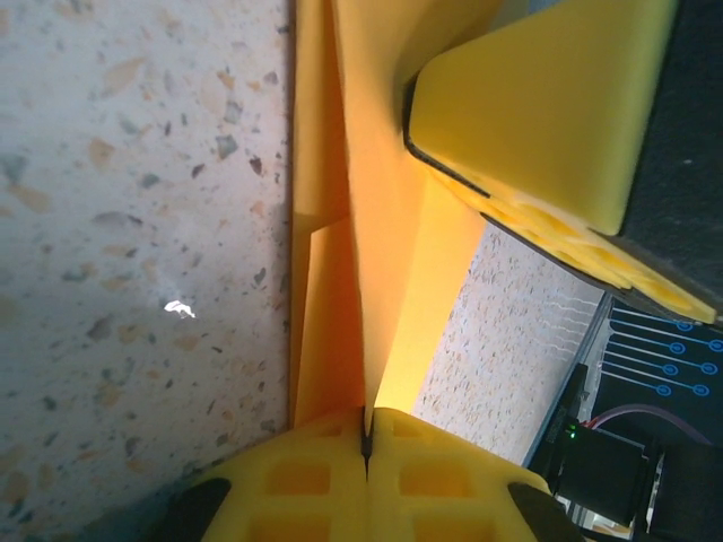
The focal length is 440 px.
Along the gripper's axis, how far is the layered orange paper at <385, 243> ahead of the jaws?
about 1.5 cm
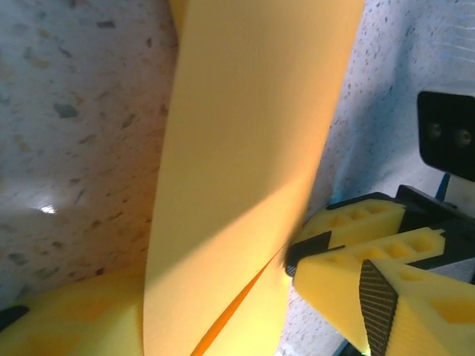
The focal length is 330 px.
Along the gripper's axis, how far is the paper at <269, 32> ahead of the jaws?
about 1.7 cm
